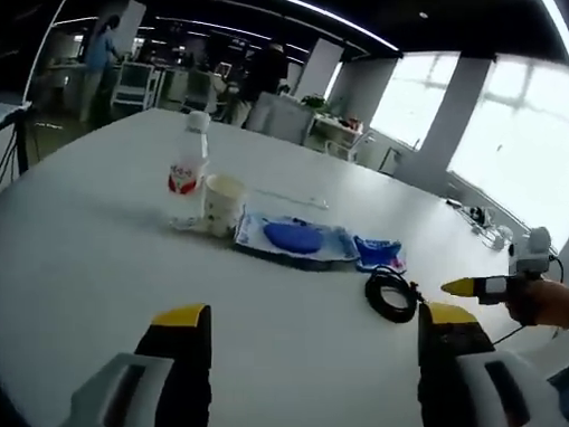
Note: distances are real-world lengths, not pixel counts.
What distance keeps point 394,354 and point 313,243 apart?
231 mm

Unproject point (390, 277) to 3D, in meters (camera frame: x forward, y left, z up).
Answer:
(0.387, -0.190, -0.119)

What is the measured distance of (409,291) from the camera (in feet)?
1.221

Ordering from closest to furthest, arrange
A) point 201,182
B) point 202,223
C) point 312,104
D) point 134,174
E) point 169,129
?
point 201,182, point 202,223, point 134,174, point 169,129, point 312,104

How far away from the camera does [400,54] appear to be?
346.0 centimetres

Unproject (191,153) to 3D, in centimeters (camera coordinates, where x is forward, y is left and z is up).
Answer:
(29.2, 12.6, 7.8)

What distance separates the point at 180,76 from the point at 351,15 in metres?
3.615

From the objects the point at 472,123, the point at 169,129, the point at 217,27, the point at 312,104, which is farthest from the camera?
the point at 217,27

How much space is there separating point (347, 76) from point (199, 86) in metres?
4.645

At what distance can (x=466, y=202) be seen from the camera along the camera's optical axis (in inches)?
77.42

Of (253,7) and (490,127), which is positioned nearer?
(490,127)

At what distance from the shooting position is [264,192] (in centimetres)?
55.5

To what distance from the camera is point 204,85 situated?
2.374 metres

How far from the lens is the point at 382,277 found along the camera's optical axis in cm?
38.5

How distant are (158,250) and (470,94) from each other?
3313 millimetres

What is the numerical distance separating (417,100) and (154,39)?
13.833ft

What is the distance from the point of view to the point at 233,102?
263.4 centimetres

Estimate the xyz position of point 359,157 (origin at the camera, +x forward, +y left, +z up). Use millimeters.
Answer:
(3346, -1114, 849)

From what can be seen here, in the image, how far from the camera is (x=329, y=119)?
341.4 centimetres

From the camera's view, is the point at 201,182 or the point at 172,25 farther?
the point at 172,25

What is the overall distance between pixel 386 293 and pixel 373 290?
38 mm

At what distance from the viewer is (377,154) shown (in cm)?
346.7

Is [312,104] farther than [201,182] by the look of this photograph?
Yes
